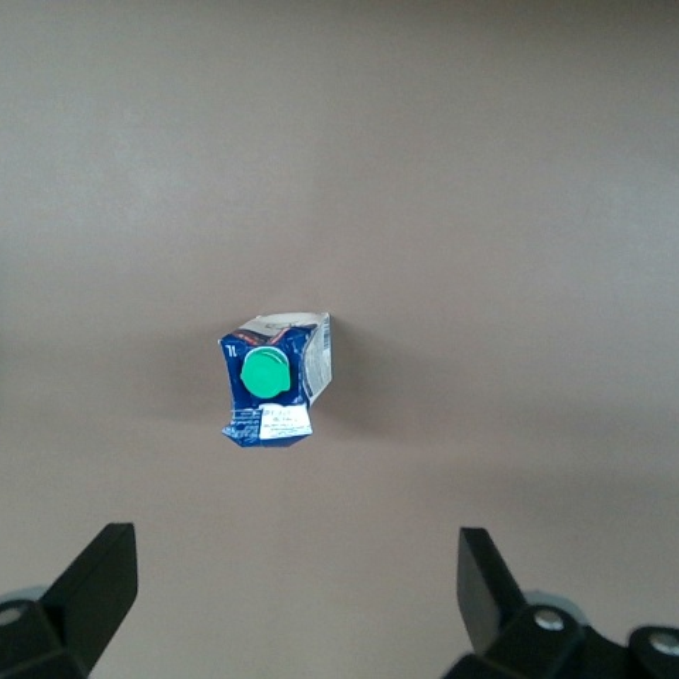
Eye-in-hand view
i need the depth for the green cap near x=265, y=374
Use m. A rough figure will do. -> 0.36 meters.
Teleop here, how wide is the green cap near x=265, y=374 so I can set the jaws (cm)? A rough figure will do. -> I'd put it at 3 centimeters.
